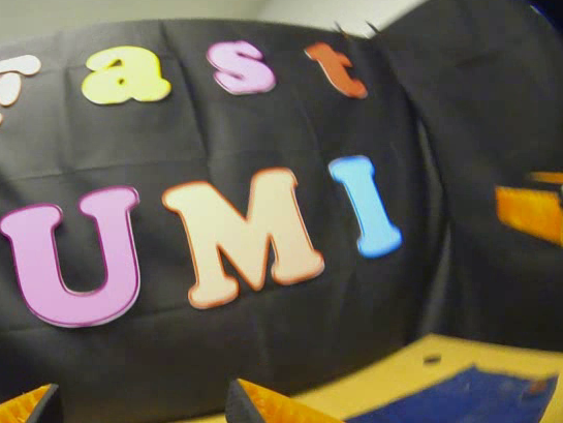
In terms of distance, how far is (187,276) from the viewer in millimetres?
675

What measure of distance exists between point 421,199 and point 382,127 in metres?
0.282

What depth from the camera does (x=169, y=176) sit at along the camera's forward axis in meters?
0.718

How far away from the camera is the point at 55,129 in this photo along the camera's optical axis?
63.0cm

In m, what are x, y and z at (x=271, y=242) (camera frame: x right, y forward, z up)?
(-0.023, 0.777, -0.081)

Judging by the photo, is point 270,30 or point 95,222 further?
point 270,30

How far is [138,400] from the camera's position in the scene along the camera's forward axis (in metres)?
0.589

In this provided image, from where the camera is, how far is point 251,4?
185.5cm

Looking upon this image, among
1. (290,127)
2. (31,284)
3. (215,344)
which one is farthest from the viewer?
(290,127)

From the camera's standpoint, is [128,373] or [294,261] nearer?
[128,373]

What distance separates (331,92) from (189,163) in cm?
56.9

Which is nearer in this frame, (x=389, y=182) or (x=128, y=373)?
(x=128, y=373)

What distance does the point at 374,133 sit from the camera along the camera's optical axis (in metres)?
1.038

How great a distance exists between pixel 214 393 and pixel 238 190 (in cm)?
55.2

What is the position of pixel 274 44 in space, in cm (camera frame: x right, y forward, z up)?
(3.7, 101.1, 63.2)

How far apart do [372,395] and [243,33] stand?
1.216 meters

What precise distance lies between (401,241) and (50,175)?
0.971m

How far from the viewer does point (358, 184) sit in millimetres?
920

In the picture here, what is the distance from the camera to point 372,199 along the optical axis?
0.935 m

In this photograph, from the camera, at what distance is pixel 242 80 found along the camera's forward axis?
918 millimetres

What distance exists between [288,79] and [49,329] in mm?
1011

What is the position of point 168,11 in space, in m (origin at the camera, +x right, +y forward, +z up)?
(-0.544, 1.735, 1.506)

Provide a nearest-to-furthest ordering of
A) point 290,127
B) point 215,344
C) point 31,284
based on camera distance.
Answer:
point 31,284 < point 215,344 < point 290,127
